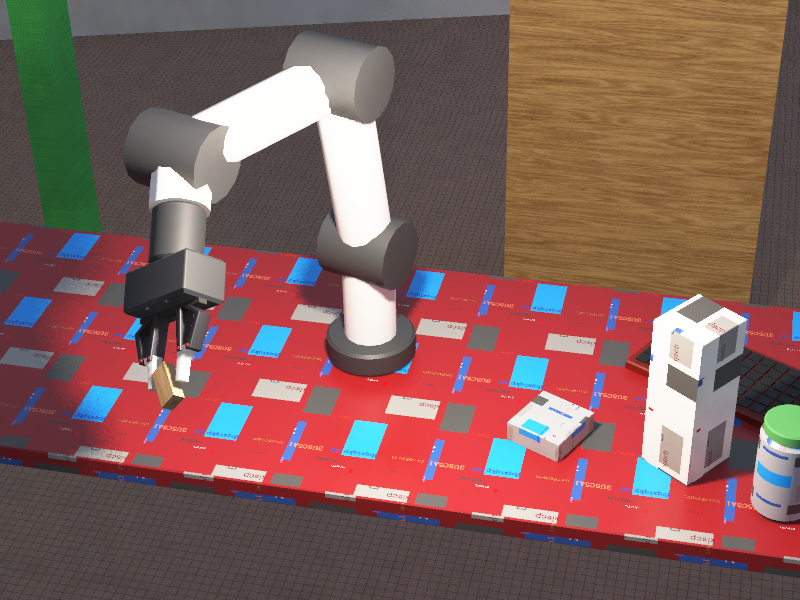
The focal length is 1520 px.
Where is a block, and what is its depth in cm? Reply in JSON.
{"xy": [167, 386], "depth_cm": 164.5}
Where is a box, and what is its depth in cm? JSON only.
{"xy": [693, 388], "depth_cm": 175.2}
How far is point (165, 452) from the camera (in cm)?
190.4
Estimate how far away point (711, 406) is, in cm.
178.7
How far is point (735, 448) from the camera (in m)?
1.89
